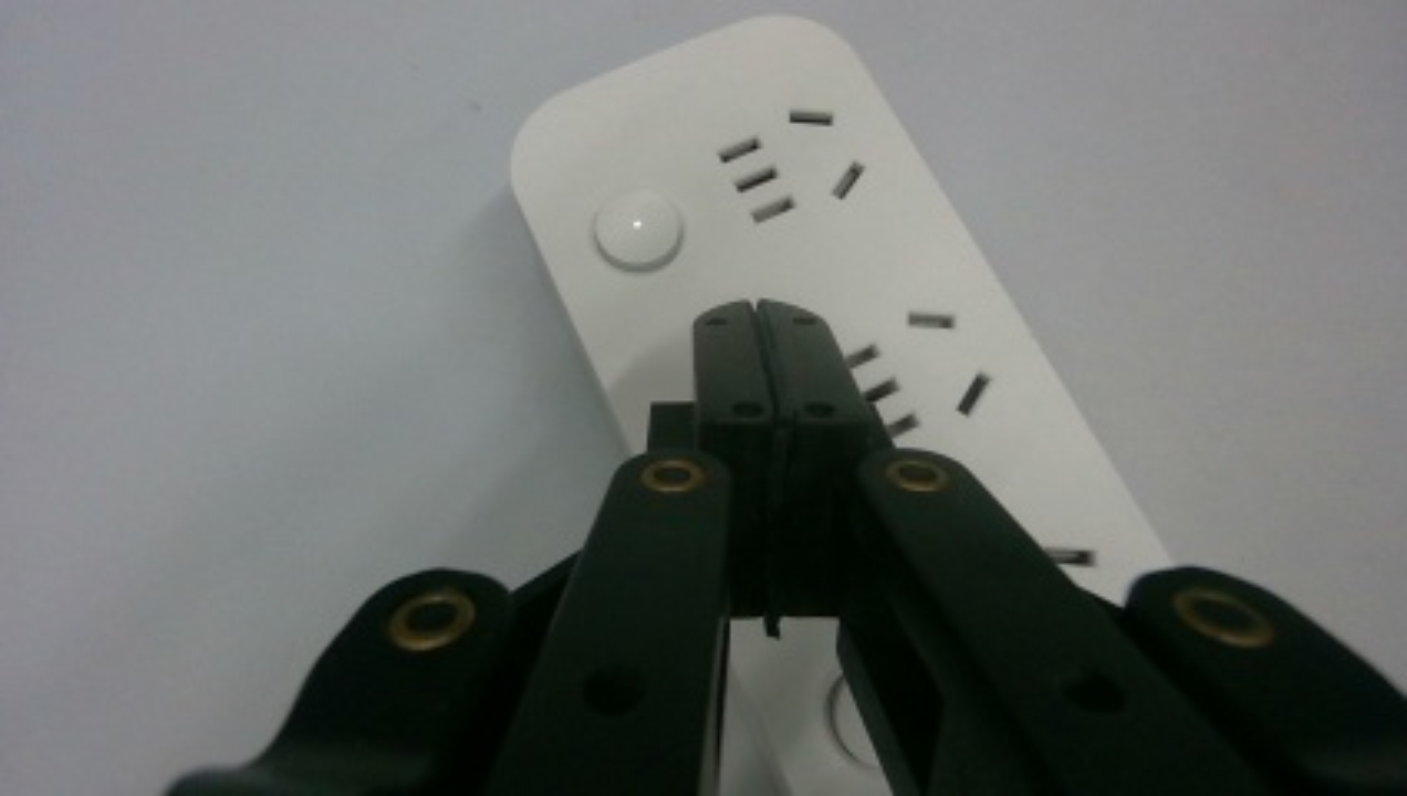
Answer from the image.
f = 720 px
What's the as-the-crow-flies distance from the power strip at pixel (x=725, y=180) to the round button at pixel (x=638, y=220) in centimeters?
Answer:
About 1.7 cm.
I'm about to grab the round button at pixel (x=638, y=220). How wide is it in centimeters?
Answer:
About 1.4 cm.
i need the depth for the power strip
Give it in centimeters.
Answer:
About 12.4 cm.
Depth reading at the round button at pixel (x=638, y=220) in centimeters?
Answer:
About 12.0 cm.
